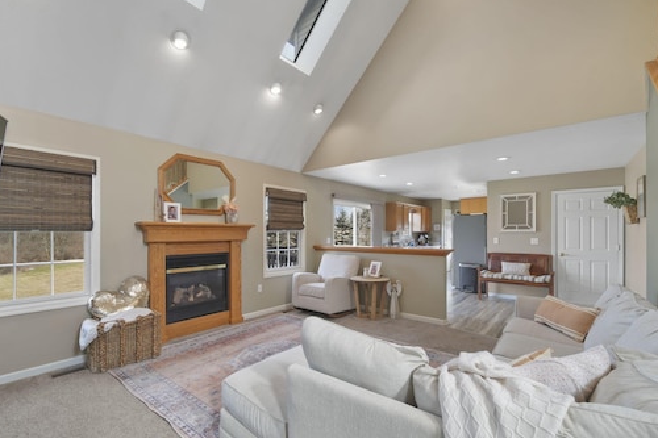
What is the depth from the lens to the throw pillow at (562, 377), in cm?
112.5
